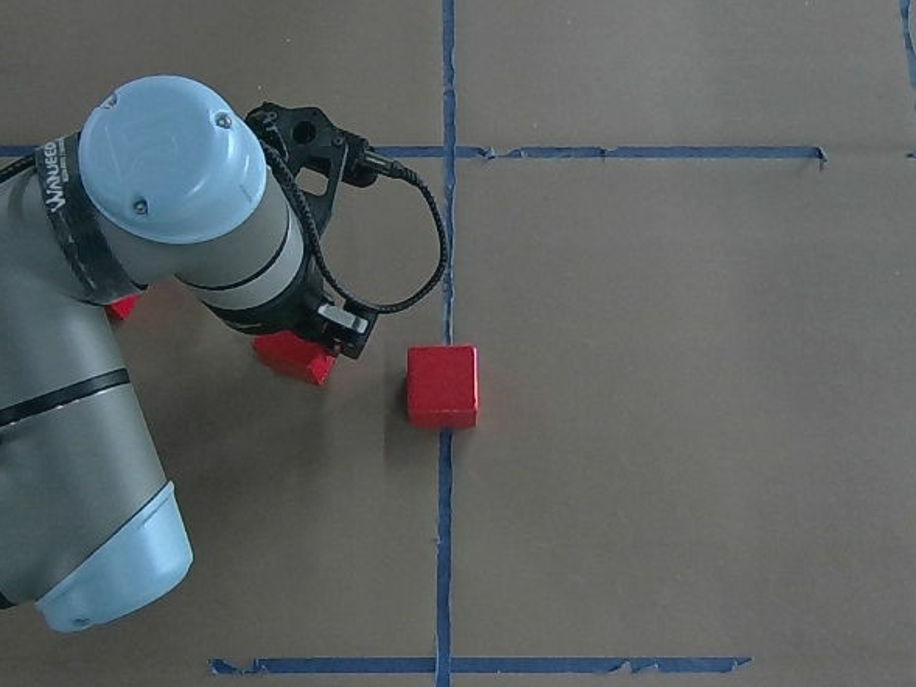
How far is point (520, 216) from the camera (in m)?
0.879
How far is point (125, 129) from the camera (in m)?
0.492
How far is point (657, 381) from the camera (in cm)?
83.0
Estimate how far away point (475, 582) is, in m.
0.774
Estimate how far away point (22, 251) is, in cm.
50.3
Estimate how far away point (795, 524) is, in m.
0.792
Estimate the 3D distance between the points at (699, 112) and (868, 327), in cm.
22.2
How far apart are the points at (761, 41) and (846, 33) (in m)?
0.075
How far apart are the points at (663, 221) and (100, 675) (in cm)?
53.7
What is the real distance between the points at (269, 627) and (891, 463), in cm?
47.0
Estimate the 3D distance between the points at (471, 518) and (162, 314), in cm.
28.8
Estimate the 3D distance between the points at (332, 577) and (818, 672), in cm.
34.8
